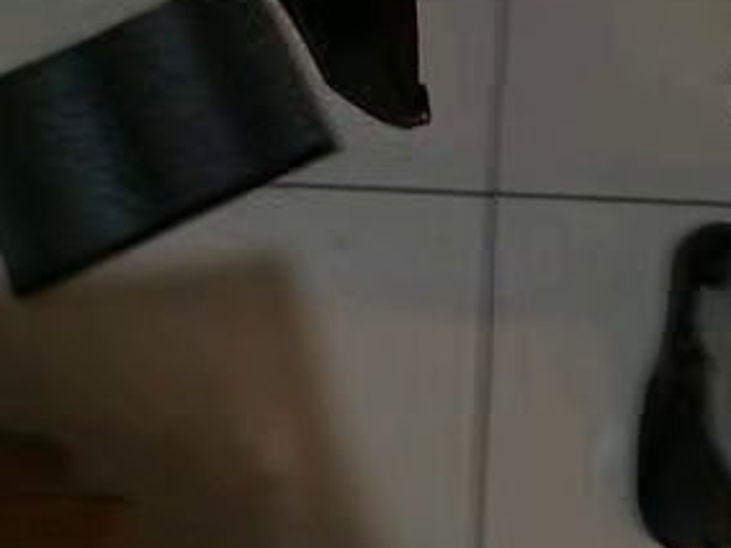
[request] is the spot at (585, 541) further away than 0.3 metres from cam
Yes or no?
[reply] yes
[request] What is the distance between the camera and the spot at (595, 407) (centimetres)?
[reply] I'd say 57.4 centimetres.
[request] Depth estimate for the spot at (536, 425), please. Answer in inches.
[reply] The camera is 22.7 inches from the spot at (536, 425).
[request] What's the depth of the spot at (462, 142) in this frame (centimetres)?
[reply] It's roughly 60.4 centimetres from the lens.
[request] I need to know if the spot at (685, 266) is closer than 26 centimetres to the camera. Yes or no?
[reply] no
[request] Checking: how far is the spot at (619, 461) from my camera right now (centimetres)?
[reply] Looks like 56.9 centimetres.
